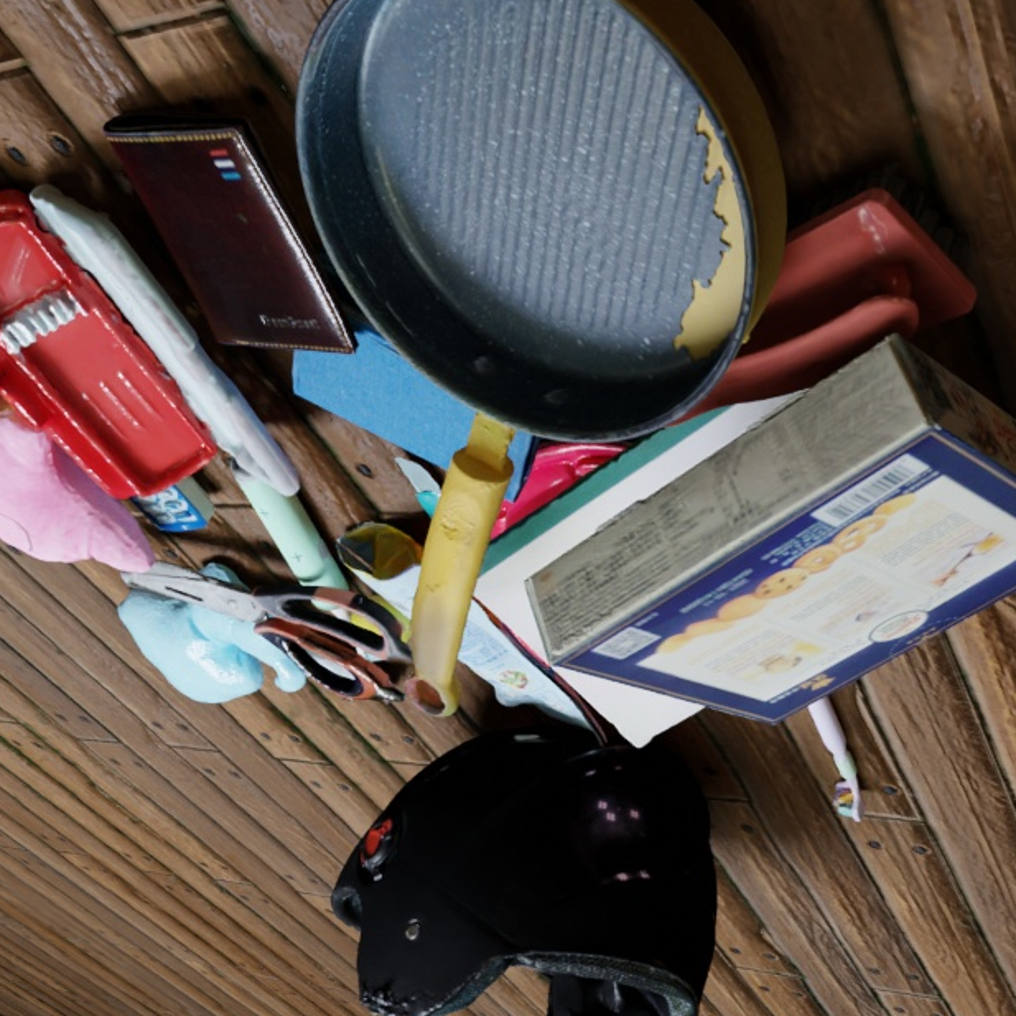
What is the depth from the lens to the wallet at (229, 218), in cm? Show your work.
Edge pixels: (104, 126), (354, 348)
Physical size parallel to the image plane ≈ 15.2 cm
Apparent size = sqrt((354 - 104)^2 + (348 - 126)^2) = 334 px
Focal length ≈ 1510 px
Depth = focal length * physical size / apparent size = 1510 * 15.2 / 334 = 68.7 cm
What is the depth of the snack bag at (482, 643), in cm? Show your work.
Edge pixels: (366, 521), (581, 726)
Physical size parallel to the image plane ≈ 18.4 cm
Apparent size = sqrt((581 - 366)^2 + (726 - 521)^2) = 297 px
Depth = focal length * physical size / apparent size = 1510 * 18.4 / 297 = 93.5 cm
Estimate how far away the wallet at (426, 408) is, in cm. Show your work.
Edge pixels: (294, 351), (527, 472)
Physical size parallel to the image plane ≈ 12.8 cm
Apparent size = sqrt((527 - 294)^2 + (472 - 351)^2) = 263 px
Depth = focal length * physical size / apparent size = 1510 * 12.8 / 263 = 73.5 cm
